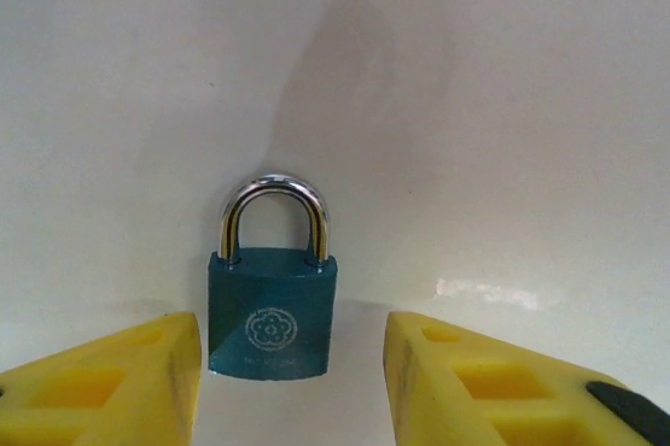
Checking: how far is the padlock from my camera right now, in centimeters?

The distance between the lens and the padlock is 8.7 cm.

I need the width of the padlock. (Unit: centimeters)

The estimated width of the padlock is 2.4 cm.

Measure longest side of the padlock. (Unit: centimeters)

Based on the photo, the length of the padlock is estimated at 4.0 cm.

